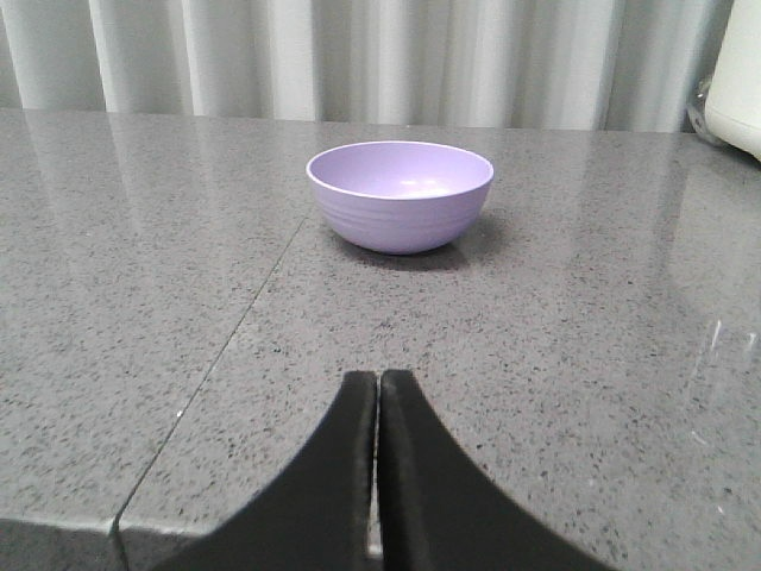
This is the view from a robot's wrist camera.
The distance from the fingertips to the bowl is two hundred fifty-three millimetres.
